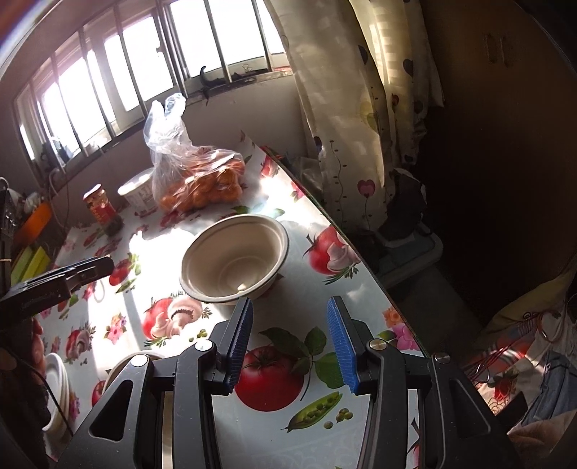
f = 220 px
Query: Tell me if the point at (366, 308) is nearer to the camera than 9cm.
A: No B: Yes
Result: A
Query: I'd like the distance from the camera to the point at (168, 128).
A: 4.1cm B: 15.3cm C: 7.9cm D: 29.6cm
Result: D
Query: Give me the direct distance from the point at (329, 220) to the point at (245, 61).
A: 23.9cm B: 106.9cm C: 64.9cm D: 39.4cm
Result: C
Query: Tell me: the point at (245, 61) or the point at (217, 337), which is nearer the camera?
A: the point at (217, 337) B: the point at (245, 61)
Result: A
Query: How far away does the point at (325, 343) sit from the point where this was shot?
A: 19.7cm B: 11.9cm
Result: A
Query: Depth reading at the point at (329, 220)?
A: 43.9cm B: 29.2cm
Result: B
Query: What is the Euclidean distance between the point at (325, 343) and the point at (366, 308)?
A: 5.5cm B: 8.4cm
Result: A
